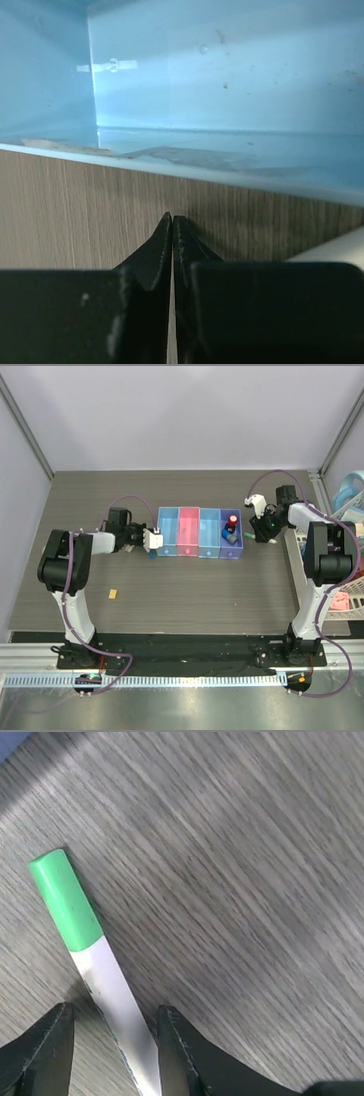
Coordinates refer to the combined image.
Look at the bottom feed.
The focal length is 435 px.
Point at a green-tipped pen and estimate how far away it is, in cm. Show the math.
Position in the image: (86, 934)
Endpoints: (96, 1003), (129, 987)
Size in the image = sqrt((129 - 96)^2 + (1003 - 987)^2) = 37 px
Actual size ≈ 1.2 cm
Distance from the camera = focal length * actual size / size in the image = 435 * 1.2 / 37 = 14.1 cm
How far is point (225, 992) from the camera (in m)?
0.149
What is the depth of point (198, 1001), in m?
0.150
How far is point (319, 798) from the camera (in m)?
0.127
